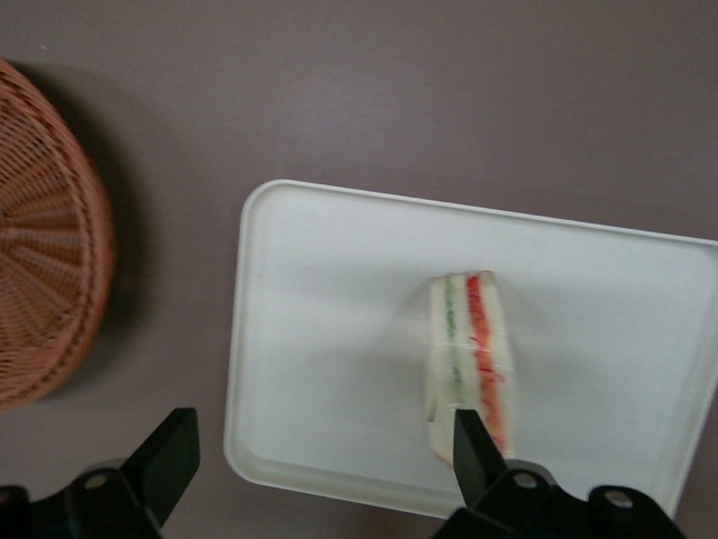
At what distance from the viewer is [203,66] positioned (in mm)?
330

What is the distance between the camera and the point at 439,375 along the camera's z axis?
0.979ft

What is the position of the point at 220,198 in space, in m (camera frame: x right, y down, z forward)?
(-0.114, -0.062, 0.348)

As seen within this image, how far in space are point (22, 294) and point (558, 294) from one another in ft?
1.445

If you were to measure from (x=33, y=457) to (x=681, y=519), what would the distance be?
583 millimetres

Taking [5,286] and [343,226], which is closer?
[343,226]

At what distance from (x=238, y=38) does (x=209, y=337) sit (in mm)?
238

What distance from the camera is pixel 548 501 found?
0.320 ft

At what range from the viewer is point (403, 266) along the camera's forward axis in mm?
345

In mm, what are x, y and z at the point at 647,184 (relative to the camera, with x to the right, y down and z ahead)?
(209, -66, 316)

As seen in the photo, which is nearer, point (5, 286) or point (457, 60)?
point (457, 60)

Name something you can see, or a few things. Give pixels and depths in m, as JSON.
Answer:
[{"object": "sandwich", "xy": [471, 359], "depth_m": 0.298}, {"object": "tray", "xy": [336, 314], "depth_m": 0.358}, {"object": "basket", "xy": [46, 281], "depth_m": 0.362}]

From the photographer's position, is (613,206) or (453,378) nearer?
(453,378)

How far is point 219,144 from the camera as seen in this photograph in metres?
0.340

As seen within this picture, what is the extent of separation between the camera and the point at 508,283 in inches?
13.35

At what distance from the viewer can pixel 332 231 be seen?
13.56 inches

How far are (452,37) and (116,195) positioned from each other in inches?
11.43

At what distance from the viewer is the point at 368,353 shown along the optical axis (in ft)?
1.185
